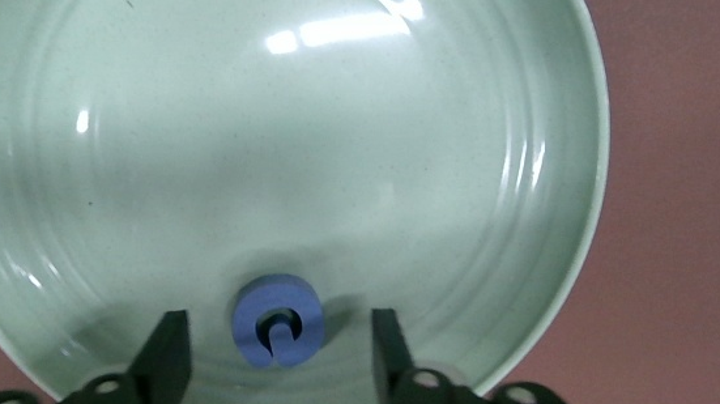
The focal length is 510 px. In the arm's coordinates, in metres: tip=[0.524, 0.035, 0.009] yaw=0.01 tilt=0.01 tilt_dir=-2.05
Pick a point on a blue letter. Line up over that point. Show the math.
Blue letter: at (276, 323)
Going straight down, the gripper lands at: (279, 328)
Gap right in the image ≈ -0.001 m
Gap up in the image ≈ 0.001 m
Image right, in the arm's axes = (cos(yaw), sin(yaw)) = (cos(0.01), sin(0.01)) = (1.000, 0.010)
Image up, in the arm's axes = (-sin(yaw), cos(yaw)) = (-0.010, 1.000)
Move = gap right × image right + gap up × image up = -0.001 × (1.000, 0.010) + 0.001 × (-0.010, 1.000) = (-0.001, 0.001) m
New position = tip + move = (0.524, 0.035) + (-0.001, 0.001) = (0.523, 0.036) m
Distance to move = √((-0.001)² + 0.001²) = 0.001 m
Lined up before the move (within 0.02 m)? 0.001 < 0.02, so yes
